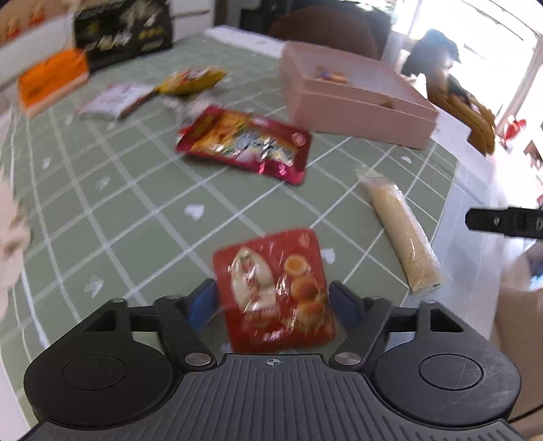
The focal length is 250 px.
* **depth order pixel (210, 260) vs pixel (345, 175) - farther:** Pixel (345, 175)
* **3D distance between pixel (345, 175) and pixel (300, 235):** 126 mm
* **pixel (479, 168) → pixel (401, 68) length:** 1847 mm
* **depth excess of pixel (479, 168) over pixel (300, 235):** 178 mm
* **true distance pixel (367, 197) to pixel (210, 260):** 156 mm
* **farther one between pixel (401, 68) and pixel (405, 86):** Pixel (401, 68)
